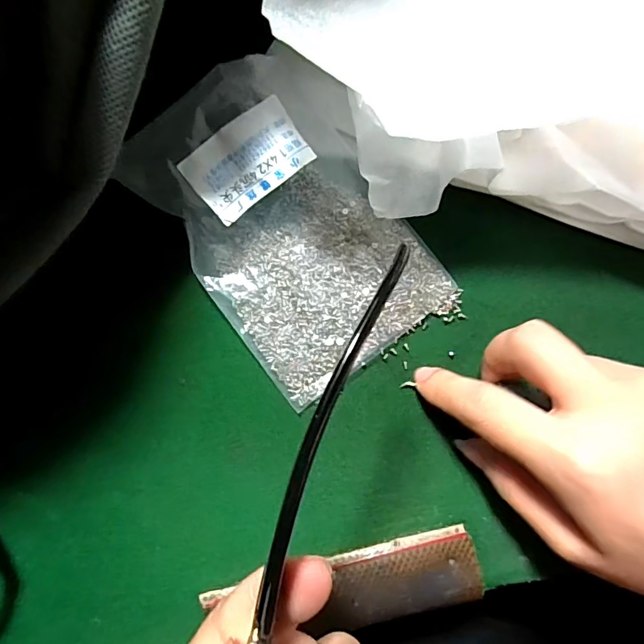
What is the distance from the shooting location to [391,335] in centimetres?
21.4

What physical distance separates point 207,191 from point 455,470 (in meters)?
0.16

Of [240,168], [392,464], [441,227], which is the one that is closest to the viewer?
[240,168]

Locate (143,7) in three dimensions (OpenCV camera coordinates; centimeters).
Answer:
(-4.9, -8.6, 12.9)

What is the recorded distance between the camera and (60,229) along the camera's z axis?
0.16 meters

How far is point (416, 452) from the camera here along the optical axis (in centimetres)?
21.4

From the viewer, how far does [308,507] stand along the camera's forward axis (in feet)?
0.70

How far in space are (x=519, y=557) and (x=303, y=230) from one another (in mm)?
175

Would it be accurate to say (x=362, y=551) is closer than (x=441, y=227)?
Yes

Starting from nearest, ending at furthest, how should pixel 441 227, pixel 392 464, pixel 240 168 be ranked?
pixel 240 168 → pixel 392 464 → pixel 441 227

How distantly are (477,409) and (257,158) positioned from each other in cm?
12.9

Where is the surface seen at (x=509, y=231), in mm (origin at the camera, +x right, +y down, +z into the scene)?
(93, -45, 235)

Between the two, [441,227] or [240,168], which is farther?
[441,227]

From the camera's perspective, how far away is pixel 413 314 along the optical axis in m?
0.21

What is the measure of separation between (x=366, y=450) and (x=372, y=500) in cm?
2.2

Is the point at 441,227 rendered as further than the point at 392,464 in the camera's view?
Yes

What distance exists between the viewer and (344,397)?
21.3 cm

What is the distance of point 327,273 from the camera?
207 millimetres

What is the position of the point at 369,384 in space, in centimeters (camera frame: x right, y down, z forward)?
(2.2, 2.8, 21.5)

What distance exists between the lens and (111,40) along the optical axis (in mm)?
133

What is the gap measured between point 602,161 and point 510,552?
176 millimetres

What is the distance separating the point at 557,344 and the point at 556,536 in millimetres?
70

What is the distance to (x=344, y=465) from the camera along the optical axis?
21.5 cm
